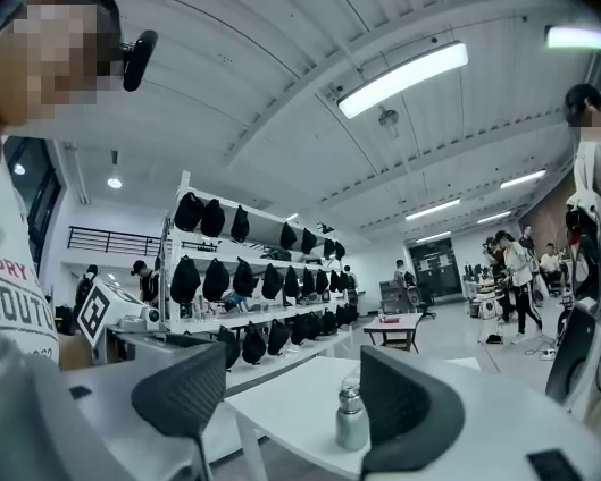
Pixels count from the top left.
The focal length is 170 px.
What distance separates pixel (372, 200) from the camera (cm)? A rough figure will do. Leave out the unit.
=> 347
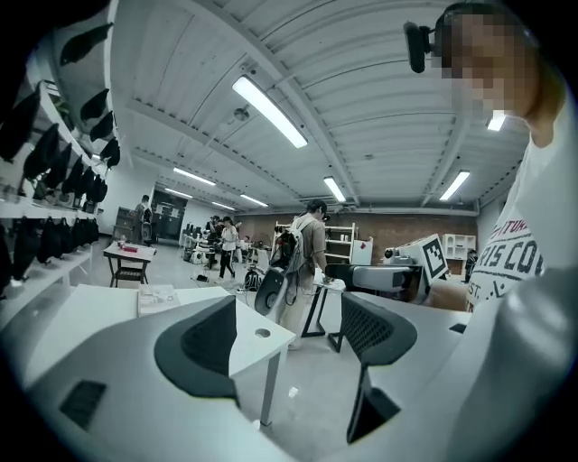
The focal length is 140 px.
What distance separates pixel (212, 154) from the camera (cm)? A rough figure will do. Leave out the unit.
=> 274
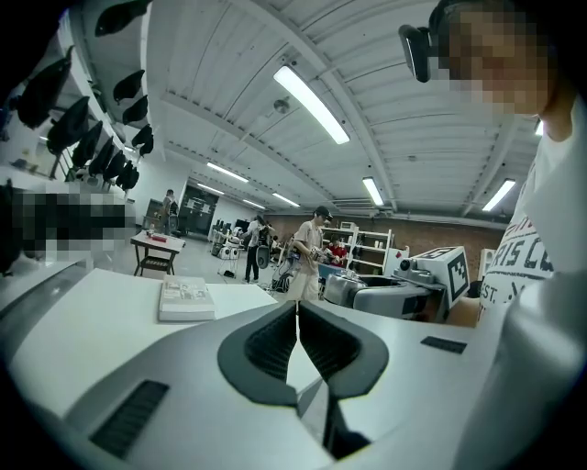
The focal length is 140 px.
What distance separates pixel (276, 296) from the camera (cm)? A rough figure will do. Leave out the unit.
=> 250
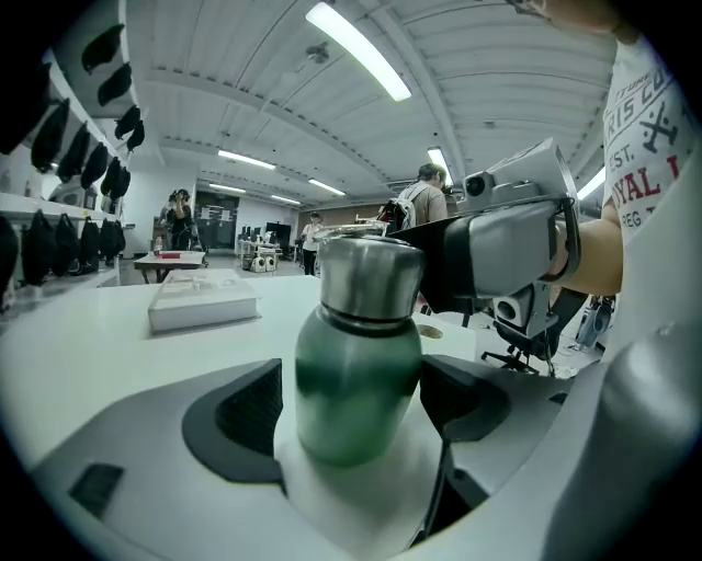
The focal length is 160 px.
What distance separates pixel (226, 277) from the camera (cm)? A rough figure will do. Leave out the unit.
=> 32
